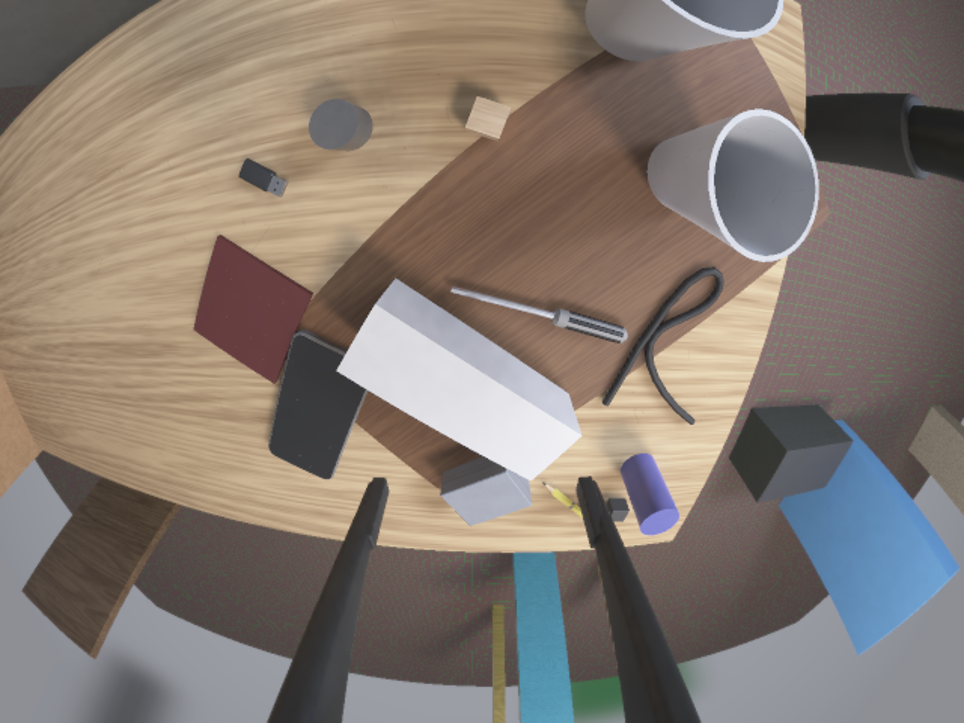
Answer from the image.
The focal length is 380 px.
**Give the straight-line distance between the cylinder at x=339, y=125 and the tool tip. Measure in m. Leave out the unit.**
0.201

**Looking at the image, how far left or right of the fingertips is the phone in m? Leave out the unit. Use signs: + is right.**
-0.140

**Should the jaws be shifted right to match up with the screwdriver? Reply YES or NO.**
YES

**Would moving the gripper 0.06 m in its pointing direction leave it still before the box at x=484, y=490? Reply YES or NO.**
YES

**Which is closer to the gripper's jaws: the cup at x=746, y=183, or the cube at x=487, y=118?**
cube

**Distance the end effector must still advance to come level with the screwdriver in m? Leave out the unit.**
0.134

